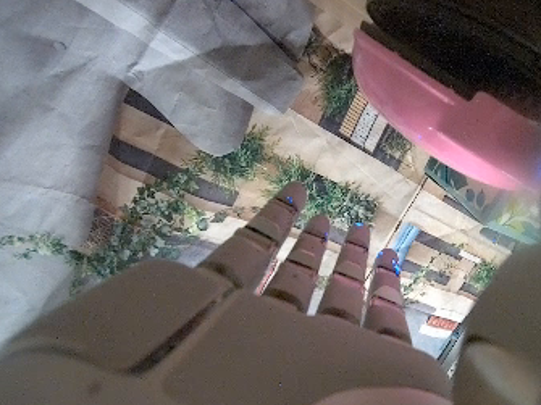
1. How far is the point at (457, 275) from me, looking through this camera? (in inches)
The camera is separated from the point at (457, 275) by 36.3 in.
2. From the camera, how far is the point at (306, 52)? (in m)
The point at (306, 52) sits 0.608 m from the camera.
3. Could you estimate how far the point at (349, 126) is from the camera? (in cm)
The estimated depth of the point at (349, 126) from the camera is 66.3 cm.
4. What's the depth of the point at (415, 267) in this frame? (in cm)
The estimated depth of the point at (415, 267) from the camera is 85.5 cm.
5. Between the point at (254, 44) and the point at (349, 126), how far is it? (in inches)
In the real scene, the point at (349, 126) and the point at (254, 44) are separated by 7.9 in, point to point.
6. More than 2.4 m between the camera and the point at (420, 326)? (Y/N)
N
